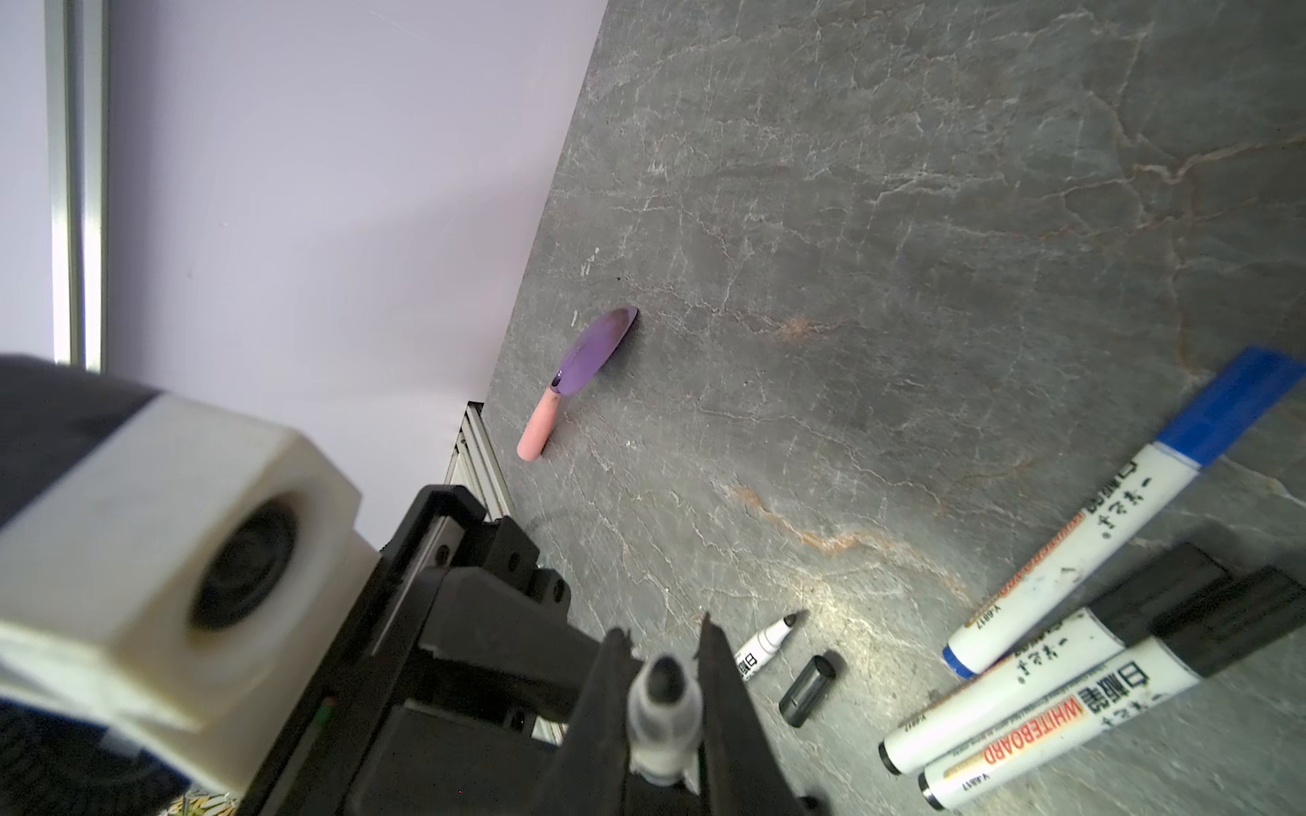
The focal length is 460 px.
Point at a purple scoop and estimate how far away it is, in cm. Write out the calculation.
Location: (596, 344)
Edge pixels: (558, 392), (625, 307)
Apparent size = √((625 − 558)² + (392 − 307)²) = 108 px
Real size ≈ 9.4 cm
Distance = focal length × real size ÷ apparent size = 460 × 9.4 ÷ 108 = 40.0 cm
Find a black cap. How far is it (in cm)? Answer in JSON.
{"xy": [1181, 573], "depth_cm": 13.8}
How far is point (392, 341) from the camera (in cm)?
59.5
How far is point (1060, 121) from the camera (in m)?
0.182
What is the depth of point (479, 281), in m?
0.603
